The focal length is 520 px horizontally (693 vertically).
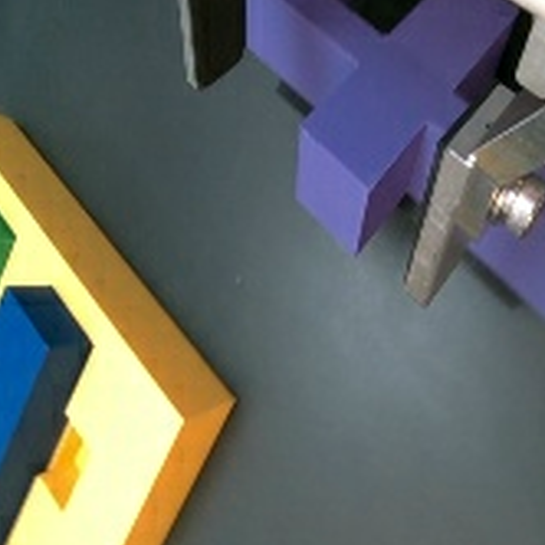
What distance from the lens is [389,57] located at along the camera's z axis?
0.190 meters

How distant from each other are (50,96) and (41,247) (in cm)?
11.3

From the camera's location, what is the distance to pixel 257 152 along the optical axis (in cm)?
28.8

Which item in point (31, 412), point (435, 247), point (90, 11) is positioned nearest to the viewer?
point (435, 247)

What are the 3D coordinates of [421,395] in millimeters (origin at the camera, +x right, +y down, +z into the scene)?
(72, 45, 249)

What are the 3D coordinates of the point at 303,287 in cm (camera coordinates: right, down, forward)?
(1.7, 0.6, 27.6)

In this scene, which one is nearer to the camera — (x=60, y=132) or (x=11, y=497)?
(x=11, y=497)

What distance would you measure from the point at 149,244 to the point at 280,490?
13.5cm

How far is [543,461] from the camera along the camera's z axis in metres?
0.227

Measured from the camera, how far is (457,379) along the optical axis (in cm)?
24.2

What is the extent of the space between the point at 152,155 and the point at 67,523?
16.3 centimetres

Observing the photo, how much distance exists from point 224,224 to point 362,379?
3.99 inches

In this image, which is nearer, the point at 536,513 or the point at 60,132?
the point at 536,513

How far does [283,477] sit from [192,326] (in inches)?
3.30

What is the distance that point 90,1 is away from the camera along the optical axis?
34.2 centimetres

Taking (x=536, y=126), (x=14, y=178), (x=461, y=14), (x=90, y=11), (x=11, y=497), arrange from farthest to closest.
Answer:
(x=90, y=11)
(x=14, y=178)
(x=11, y=497)
(x=461, y=14)
(x=536, y=126)

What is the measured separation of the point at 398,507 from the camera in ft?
0.830

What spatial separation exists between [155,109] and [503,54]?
0.652 feet

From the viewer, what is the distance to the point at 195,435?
0.261m

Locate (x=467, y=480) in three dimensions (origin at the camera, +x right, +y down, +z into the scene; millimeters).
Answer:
(91, 73, 240)

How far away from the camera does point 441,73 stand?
0.616 ft

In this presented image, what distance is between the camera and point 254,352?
287 mm

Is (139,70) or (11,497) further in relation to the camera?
(139,70)
